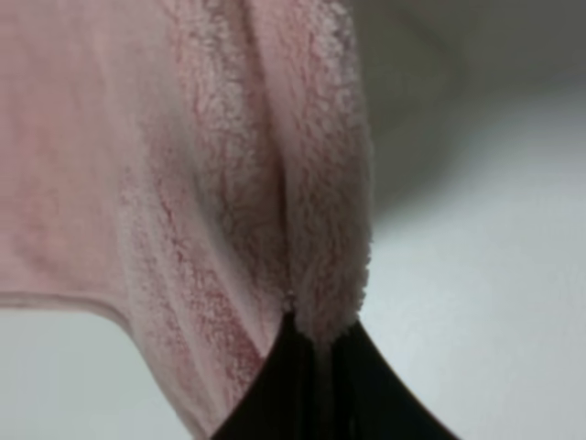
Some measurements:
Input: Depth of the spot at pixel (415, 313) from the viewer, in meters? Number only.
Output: 0.218
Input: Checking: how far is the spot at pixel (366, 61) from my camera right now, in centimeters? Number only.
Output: 19.5
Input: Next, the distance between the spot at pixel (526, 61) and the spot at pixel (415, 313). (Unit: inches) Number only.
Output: 3.9
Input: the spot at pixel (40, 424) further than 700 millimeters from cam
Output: no
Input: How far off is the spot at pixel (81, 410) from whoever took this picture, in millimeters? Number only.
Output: 283
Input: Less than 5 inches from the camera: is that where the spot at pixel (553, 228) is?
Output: no
